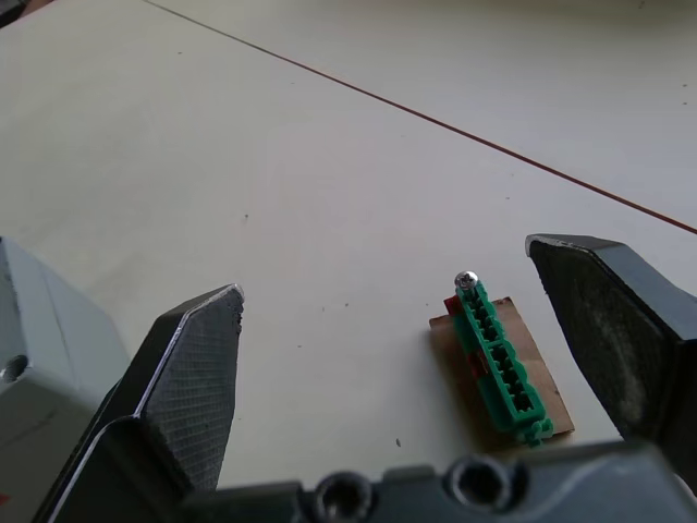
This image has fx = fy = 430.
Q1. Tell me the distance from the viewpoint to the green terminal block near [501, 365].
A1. ~11.0 cm

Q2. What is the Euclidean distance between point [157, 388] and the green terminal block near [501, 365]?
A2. ~8.3 cm

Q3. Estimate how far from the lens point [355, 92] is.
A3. ~23.1 cm

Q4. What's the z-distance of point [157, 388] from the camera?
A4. ~6.3 cm

